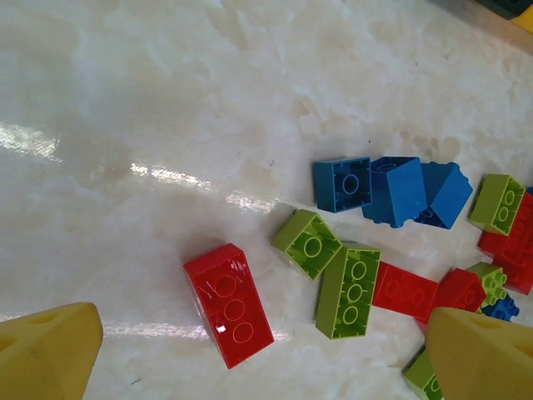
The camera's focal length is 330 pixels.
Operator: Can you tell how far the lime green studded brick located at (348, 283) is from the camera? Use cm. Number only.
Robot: 22.5
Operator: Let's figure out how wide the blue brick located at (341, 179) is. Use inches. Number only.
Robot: 1.5
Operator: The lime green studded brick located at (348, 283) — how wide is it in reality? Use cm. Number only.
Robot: 3.7
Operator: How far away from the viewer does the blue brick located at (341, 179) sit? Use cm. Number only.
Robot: 20.9
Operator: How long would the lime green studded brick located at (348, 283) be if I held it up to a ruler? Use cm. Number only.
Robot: 6.7
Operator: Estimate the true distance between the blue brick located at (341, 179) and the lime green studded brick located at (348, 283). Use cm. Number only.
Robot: 7.3
